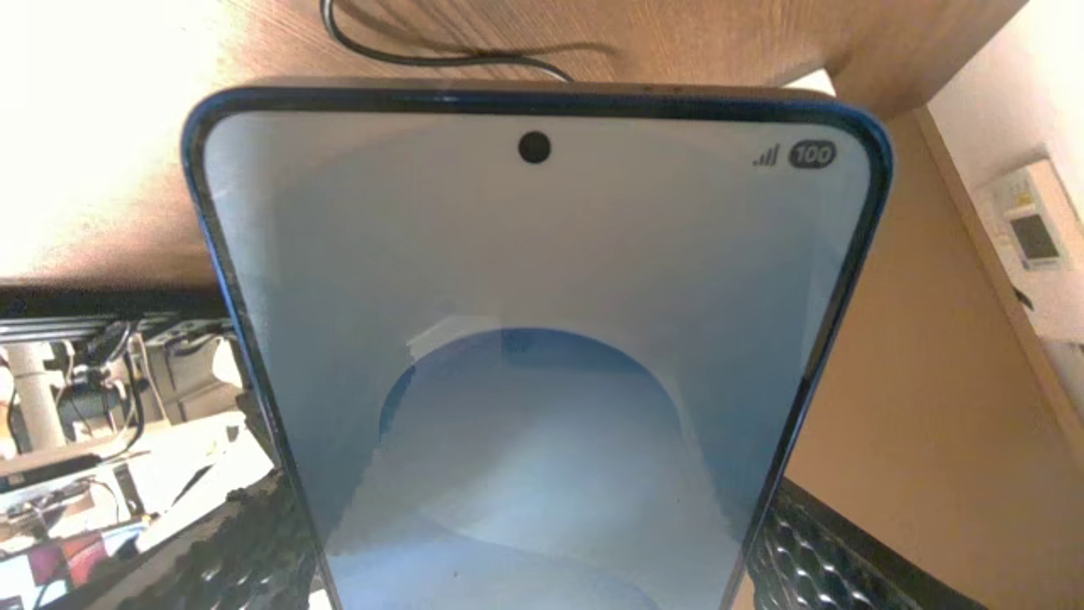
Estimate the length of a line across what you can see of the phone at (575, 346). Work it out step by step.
Real span ~ 7.8 cm
Edges: (243, 343), (827, 350)
Span in pixels = sqrt((827 - 243)**2 + (350 - 343)**2) = 584 px
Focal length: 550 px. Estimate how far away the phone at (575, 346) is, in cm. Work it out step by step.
Distance from the camera = focal length * real span / span in pixels = 550 * 7.8 / 584 = 7.3 cm
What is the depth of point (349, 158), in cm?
6.1
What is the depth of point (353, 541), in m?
0.090
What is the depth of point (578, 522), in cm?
8.9
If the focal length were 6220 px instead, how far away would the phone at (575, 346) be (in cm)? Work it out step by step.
Distance from the camera = focal length * real span / span in pixels = 6220 * 7.8 / 584 = 83.1 cm
